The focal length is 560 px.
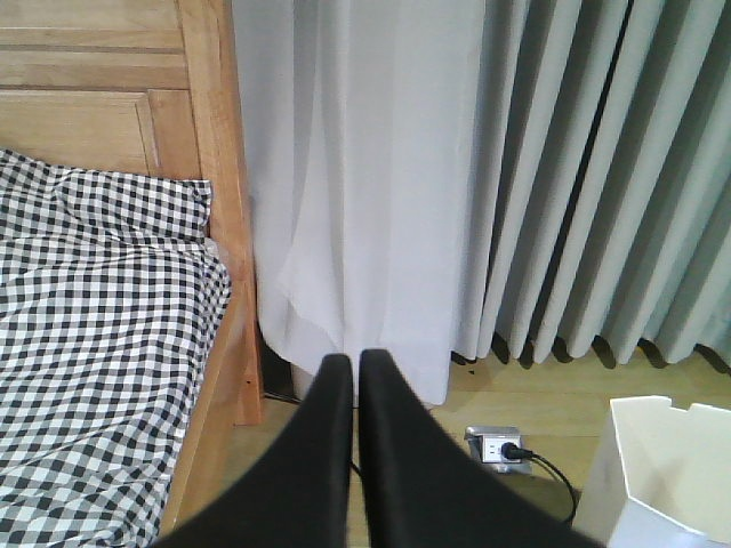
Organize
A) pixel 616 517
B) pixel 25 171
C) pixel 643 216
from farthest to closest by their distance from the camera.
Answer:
pixel 643 216 → pixel 25 171 → pixel 616 517

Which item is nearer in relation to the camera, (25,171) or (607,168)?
(25,171)

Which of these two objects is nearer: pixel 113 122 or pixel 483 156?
pixel 113 122

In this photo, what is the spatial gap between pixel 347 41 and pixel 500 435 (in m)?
0.885

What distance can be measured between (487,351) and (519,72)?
2.292 ft

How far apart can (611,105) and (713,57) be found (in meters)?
0.227

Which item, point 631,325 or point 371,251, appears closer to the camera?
point 371,251

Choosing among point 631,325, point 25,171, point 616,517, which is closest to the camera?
point 616,517

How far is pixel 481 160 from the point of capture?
1.154 meters

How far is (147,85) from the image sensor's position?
87.7 centimetres

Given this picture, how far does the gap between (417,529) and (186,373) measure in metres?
0.697

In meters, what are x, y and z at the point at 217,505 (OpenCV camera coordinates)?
(-0.016, 0.030, 0.067)

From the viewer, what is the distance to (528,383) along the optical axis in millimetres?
1439

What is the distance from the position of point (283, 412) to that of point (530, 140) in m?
0.813

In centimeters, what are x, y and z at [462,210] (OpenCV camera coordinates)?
(21.1, -7.6, 108.7)

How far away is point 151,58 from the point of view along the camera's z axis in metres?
0.855

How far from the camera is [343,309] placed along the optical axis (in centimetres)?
113.4

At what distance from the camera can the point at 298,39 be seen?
3.202 ft

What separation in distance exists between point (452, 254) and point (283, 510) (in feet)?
3.542

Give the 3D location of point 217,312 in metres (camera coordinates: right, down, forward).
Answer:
(-0.215, 0.099, 0.905)

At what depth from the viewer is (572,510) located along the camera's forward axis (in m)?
1.142

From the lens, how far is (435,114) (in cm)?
100.1

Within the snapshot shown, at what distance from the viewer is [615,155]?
48.67 inches
